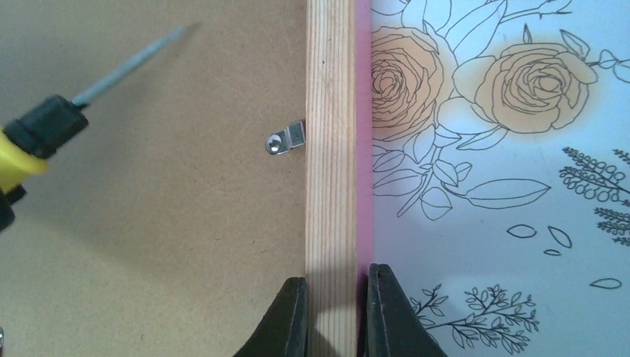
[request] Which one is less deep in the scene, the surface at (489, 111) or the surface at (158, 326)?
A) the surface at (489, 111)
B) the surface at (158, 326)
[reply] A
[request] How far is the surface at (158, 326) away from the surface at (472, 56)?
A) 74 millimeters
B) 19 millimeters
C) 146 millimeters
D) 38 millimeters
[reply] C
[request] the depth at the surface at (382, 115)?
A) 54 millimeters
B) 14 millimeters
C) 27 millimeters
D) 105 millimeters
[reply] D
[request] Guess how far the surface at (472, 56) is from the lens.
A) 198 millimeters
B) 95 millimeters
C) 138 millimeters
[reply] B
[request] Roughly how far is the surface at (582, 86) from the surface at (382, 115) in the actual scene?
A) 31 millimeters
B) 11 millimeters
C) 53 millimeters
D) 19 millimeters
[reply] C
